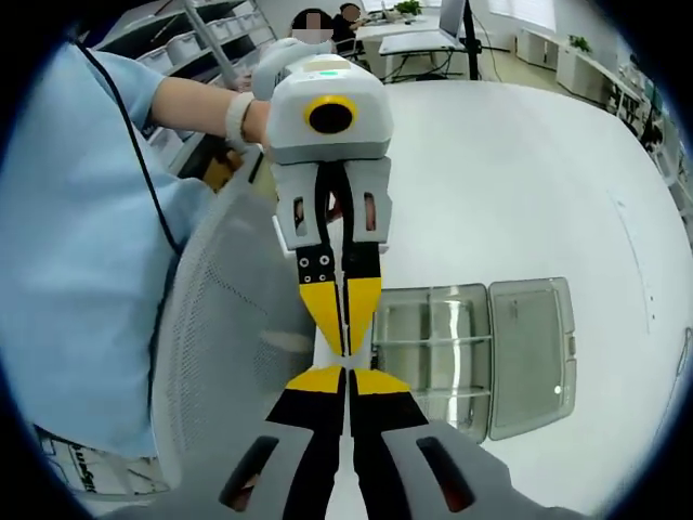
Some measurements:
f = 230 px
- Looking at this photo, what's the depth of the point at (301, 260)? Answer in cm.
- 13.2 cm.
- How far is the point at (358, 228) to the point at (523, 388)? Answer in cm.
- 22.6 cm.
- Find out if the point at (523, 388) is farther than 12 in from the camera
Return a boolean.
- False
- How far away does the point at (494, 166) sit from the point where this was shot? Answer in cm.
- 29.7 cm.
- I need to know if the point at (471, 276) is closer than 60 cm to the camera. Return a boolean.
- True
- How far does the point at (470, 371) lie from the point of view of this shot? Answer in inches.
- 8.0 in.
